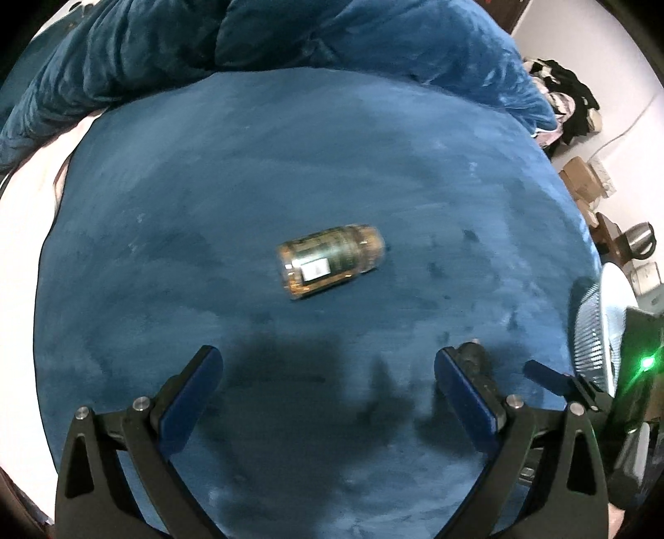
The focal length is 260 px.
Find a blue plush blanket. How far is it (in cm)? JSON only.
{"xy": [326, 433], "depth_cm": 17.0}
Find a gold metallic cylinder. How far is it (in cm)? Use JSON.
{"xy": [319, 261], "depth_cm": 18.8}
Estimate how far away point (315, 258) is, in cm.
18.7
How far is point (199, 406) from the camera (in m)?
0.084
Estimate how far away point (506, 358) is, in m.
0.211
